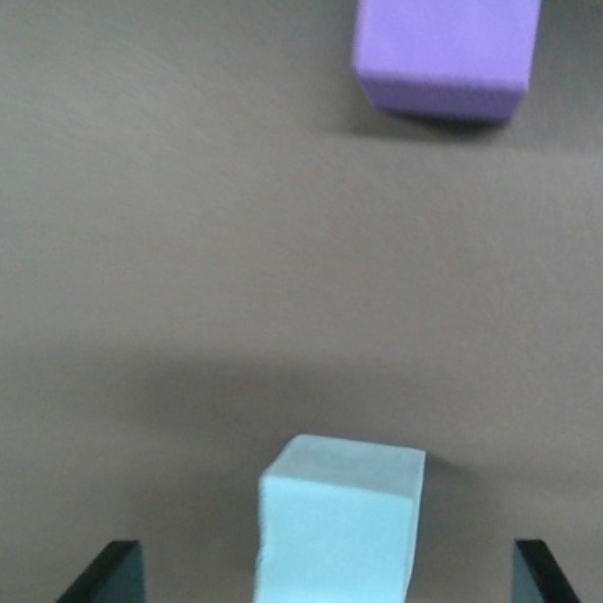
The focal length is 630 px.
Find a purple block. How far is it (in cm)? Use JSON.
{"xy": [447, 17], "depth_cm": 22.4}
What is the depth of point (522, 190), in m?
0.280
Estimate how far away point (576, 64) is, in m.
0.270
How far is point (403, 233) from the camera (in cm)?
28.9
